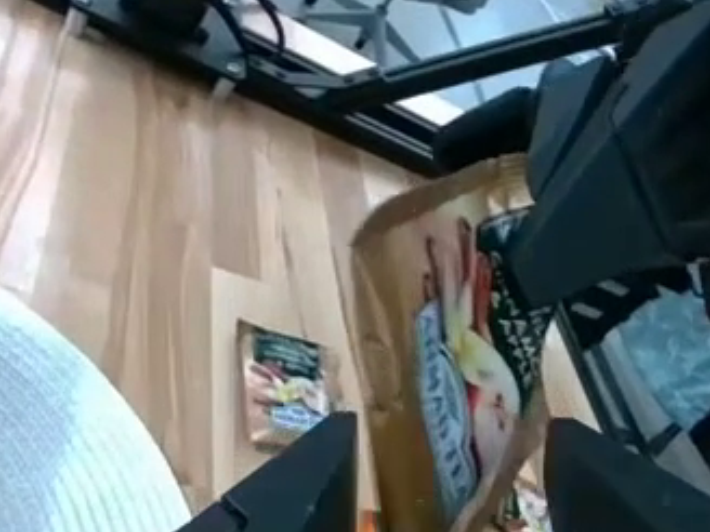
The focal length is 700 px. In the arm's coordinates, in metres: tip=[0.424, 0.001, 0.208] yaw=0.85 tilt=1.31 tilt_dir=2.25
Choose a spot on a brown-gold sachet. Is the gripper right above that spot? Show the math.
Brown-gold sachet: pixel (453, 370)
Spot straight below the gripper: below the image
Error right in the image ≈ 0.005 m
Error up in the image ≈ 0.029 m
Image right, in the arm's axes = (cos(yaw), sin(yaw)) = (cos(0.85), sin(0.85)) = (0.660, 0.751)
Image up, in the arm's axes = (-sin(yaw), cos(yaw)) = (-0.751, 0.660)
Move = error right · image right + error up · image up = 0.005 · (0.660, 0.751) + 0.029 · (-0.751, 0.660) = (-0.018, 0.023) m
New position = tip + move = (0.424, 0.001) + (-0.018, 0.023) = (0.406, 0.024) m
Length of the move = √((-0.018)² + 0.023²) = 0.029 m
Lined up (within 0.02 m)? 0.029 ≥ 0.02, so no
